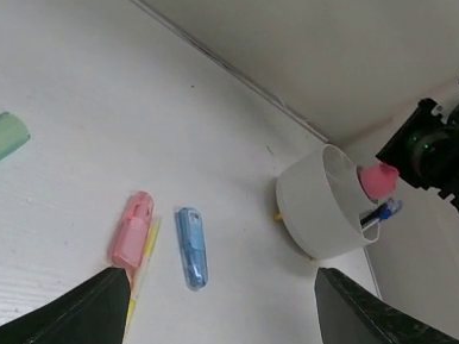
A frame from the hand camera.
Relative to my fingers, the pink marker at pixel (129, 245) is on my left.
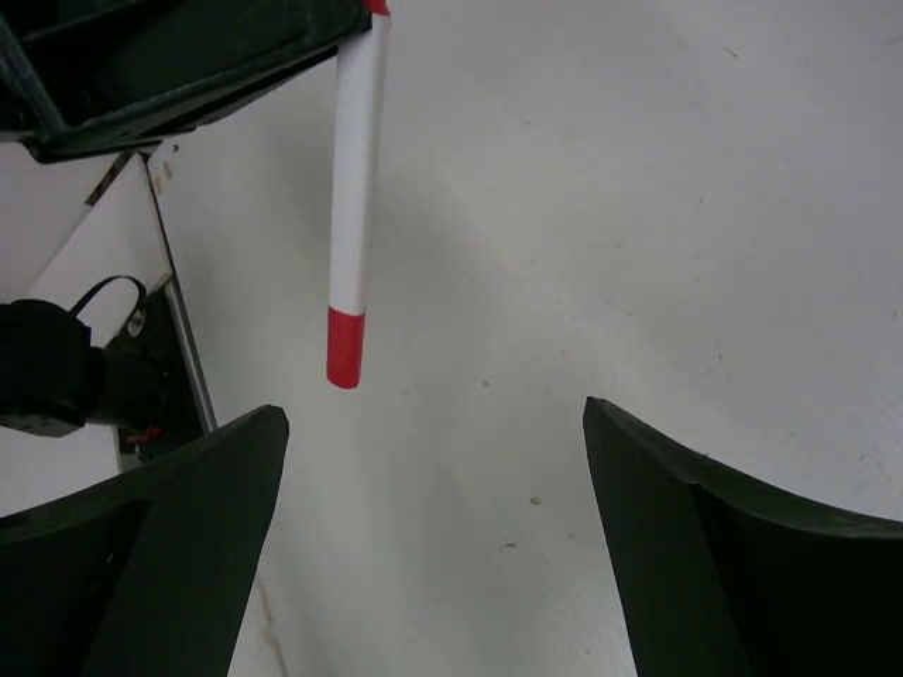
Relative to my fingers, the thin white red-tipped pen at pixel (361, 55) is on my left.
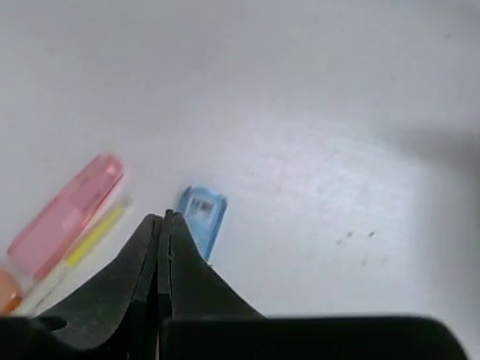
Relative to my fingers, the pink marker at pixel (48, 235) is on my left.
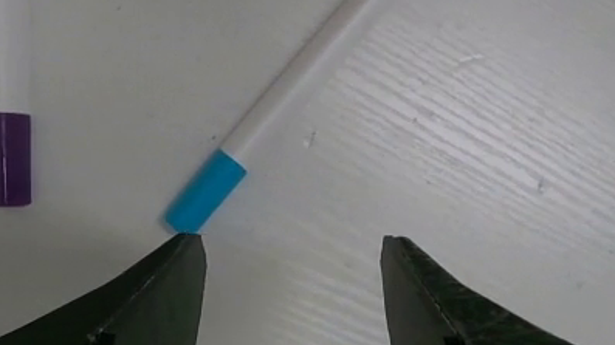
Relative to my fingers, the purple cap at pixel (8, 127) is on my left.
